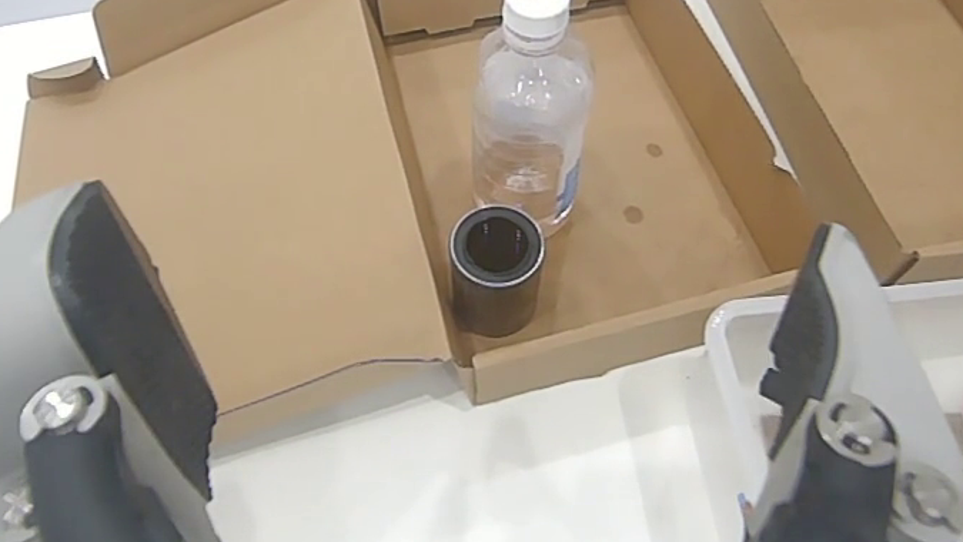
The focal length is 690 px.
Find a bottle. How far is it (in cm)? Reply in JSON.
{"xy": [535, 82], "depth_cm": 33.3}
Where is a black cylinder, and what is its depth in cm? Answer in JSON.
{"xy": [498, 248], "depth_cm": 38.2}
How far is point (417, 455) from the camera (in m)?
0.376
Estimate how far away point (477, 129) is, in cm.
37.9
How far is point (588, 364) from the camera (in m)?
0.378
